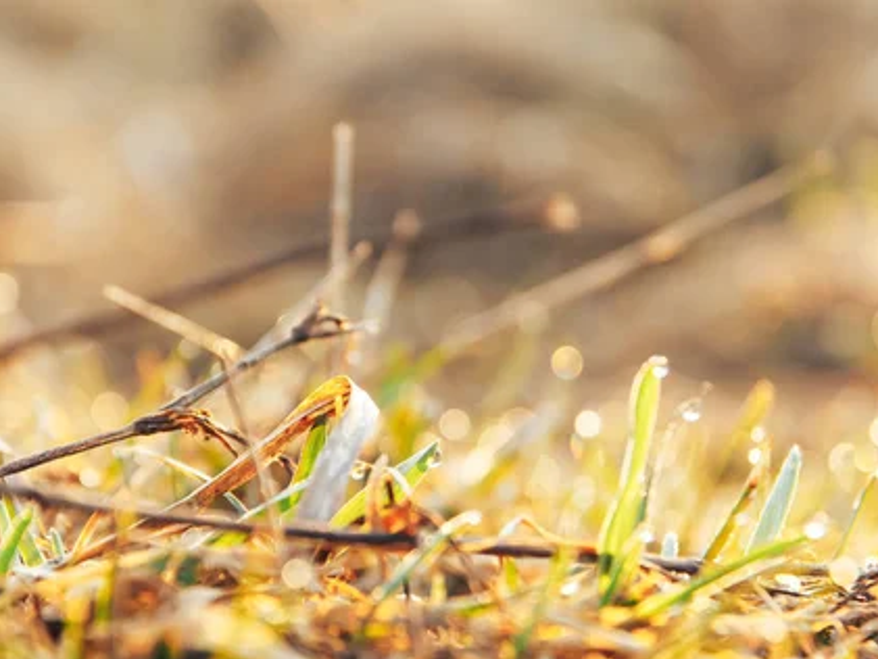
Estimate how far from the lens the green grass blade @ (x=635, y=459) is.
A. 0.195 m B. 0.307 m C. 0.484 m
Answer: B.
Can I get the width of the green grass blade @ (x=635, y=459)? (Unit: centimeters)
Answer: 0.4 cm.
